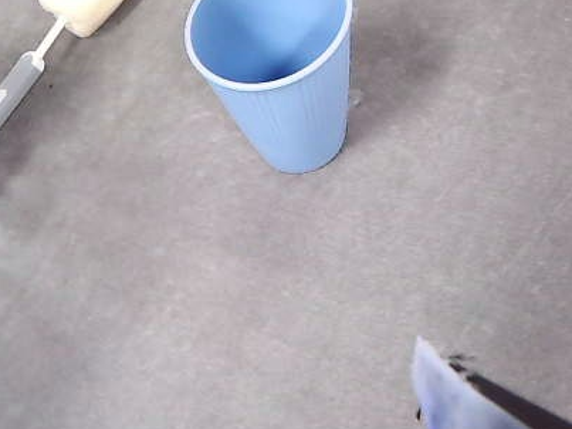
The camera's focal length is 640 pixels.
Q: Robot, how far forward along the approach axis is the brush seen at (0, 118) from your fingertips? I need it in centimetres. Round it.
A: ~38 centimetres
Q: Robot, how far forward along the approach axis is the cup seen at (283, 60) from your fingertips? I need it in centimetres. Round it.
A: ~29 centimetres
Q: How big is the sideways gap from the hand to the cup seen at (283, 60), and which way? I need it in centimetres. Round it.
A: Right by 5 centimetres
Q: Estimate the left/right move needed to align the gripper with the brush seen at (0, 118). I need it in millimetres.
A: Left by 153 millimetres
